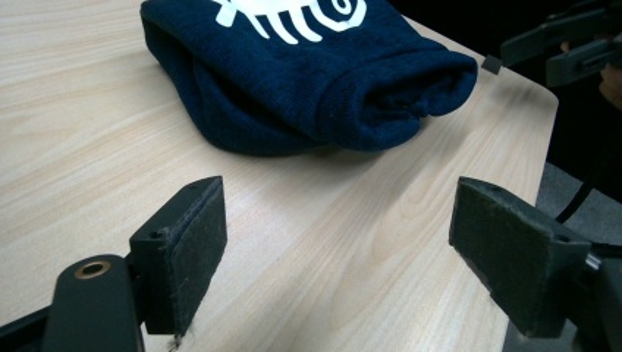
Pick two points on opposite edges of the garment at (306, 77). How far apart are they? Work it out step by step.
True size ≈ 21.4 cm
Edges: (170, 77), (476, 77)
Apparent size = 476 - 170 = 306 px
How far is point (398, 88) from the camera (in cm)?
20.5
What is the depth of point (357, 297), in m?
0.148
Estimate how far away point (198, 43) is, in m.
0.172
